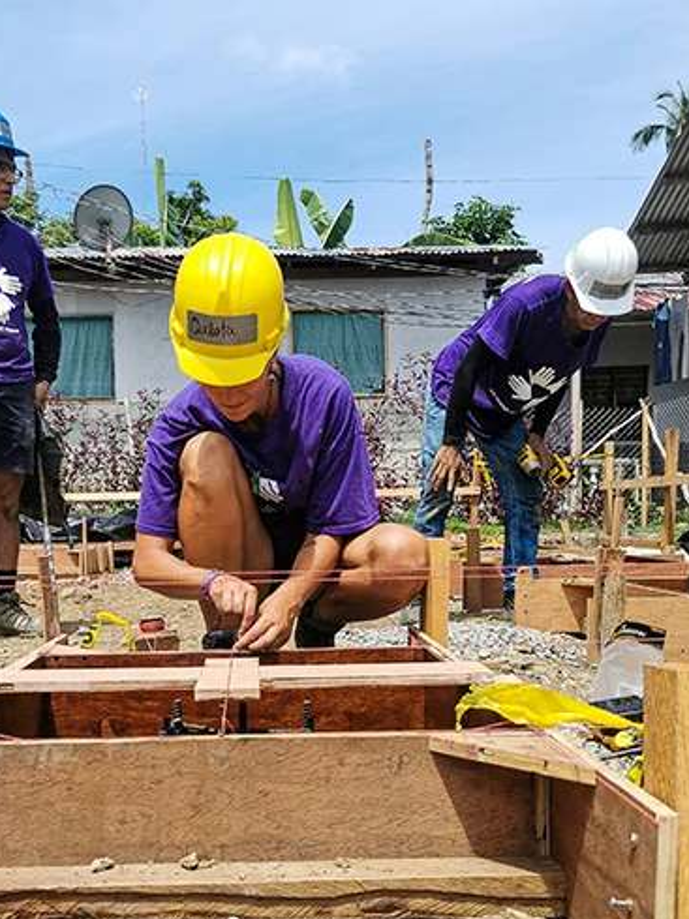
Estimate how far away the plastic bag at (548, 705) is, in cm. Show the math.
Endpoints: (456, 720), (639, 723)
Physical size: about 36.6 cm
Apparent size = sqrt((639 - 456)^2 + (723 - 720)^2) = 183 px
Focal length: about 860 px
Depth = focal length * physical size / apparent size = 860 * 36.6 / 183 = 172.0 cm
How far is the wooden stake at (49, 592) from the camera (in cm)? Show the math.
Endpoints: (44, 553), (50, 640)
Physical size: about 34.4 cm
Apparent size = sqrt((50 - 44)^2 + (640 - 553)^2) = 87 px
Depth = focal length * physical size / apparent size = 860 * 34.4 / 87 = 340.0 cm
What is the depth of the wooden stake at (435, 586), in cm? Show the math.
Endpoints: (442, 537), (438, 644)
Physical size: about 31.8 cm
Apparent size = sqrt((442 - 438)^2 + (644 - 537)^2) = 107 px
Depth = focal length * physical size / apparent size = 860 * 31.8 / 107 = 255.6 cm
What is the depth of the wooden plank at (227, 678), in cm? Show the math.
Endpoints: (196, 679), (260, 678)
Physical size: about 13.0 cm
Apparent size = sqrt((260 - 196)^2 + (679 - 678)^2) = 64 px
Depth = focal length * physical size / apparent size = 860 * 13.0 / 64 = 174.7 cm
